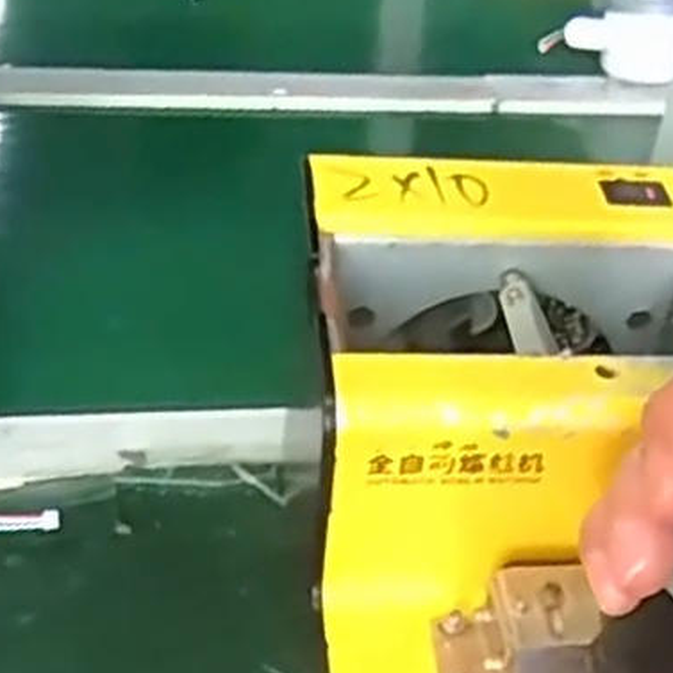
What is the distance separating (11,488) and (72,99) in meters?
0.352

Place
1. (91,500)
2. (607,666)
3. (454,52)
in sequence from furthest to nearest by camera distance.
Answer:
1. (454,52)
2. (91,500)
3. (607,666)

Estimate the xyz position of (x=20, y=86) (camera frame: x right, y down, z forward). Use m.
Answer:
(-0.190, -0.150, 0.721)

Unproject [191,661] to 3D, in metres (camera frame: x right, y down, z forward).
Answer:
(-0.049, 0.110, 0.385)

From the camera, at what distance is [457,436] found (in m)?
0.276

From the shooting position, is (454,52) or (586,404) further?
(454,52)

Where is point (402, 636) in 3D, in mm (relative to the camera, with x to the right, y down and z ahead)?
(17, 78, 295)

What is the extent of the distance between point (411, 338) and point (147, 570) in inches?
5.05

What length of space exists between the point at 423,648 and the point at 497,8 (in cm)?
89.9

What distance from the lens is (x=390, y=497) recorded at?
28.8 centimetres

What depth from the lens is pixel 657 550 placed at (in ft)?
0.714

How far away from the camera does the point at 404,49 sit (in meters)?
1.064

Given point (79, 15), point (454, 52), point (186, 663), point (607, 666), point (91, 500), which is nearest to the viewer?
point (607, 666)

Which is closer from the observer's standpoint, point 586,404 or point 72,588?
point 586,404

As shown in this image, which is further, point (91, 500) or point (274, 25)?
point (274, 25)

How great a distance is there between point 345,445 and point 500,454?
39mm

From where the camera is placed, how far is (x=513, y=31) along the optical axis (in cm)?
110.0

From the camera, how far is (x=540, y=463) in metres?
0.284

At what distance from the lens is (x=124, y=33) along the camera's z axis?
1029mm

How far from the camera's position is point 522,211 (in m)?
0.348

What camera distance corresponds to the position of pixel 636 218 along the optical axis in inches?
13.81

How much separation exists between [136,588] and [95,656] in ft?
0.105
